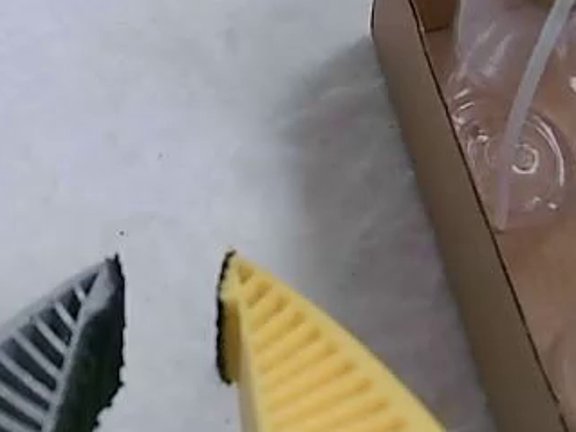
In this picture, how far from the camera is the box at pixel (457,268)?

23.3 cm.

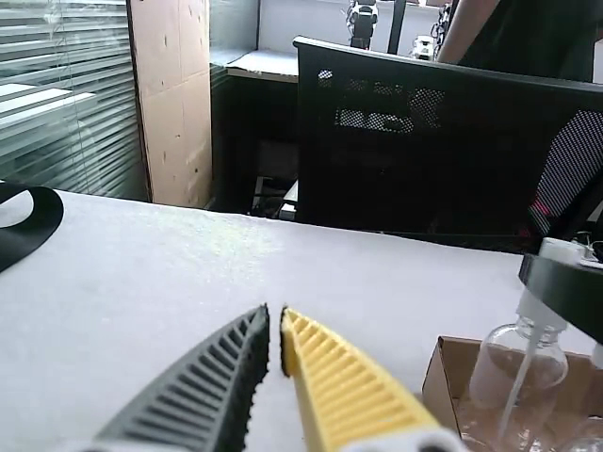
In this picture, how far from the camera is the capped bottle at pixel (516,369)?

22.2 cm.

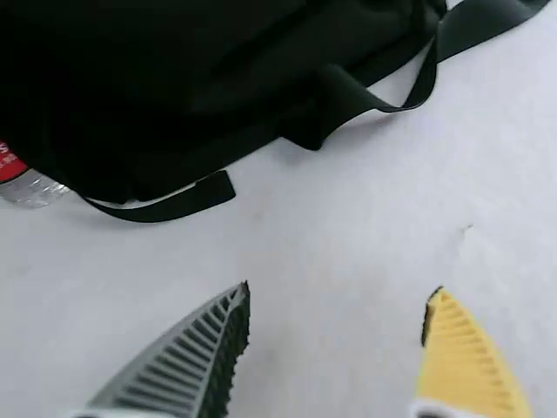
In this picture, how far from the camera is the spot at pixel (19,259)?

25.0 cm.

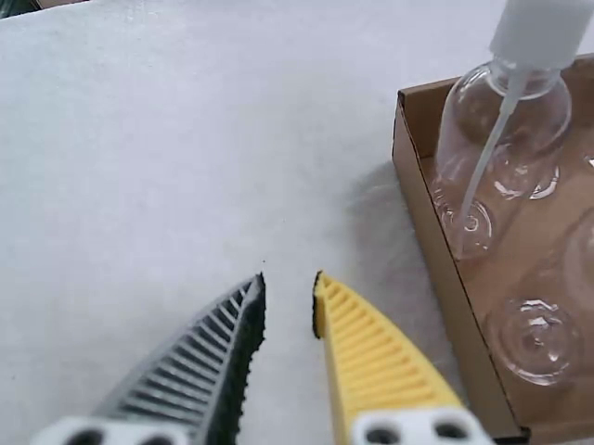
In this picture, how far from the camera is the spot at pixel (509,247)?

25.4 cm.

